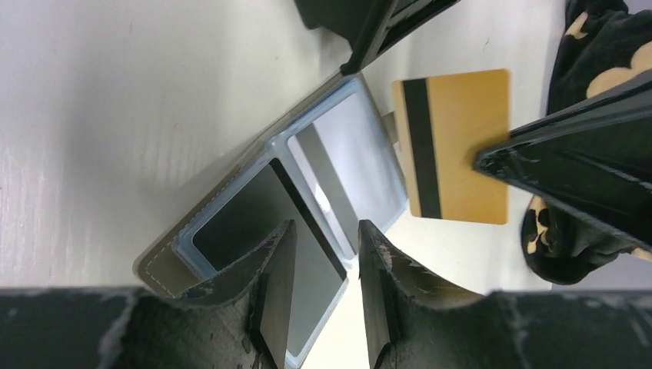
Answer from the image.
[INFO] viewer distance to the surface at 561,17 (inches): 17.8
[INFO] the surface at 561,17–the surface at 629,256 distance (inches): 16.6
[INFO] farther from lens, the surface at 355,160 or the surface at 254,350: surface at 355,160
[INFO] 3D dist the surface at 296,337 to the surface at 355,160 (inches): 3.9
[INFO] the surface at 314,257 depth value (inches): 6.7
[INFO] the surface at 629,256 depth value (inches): 22.4
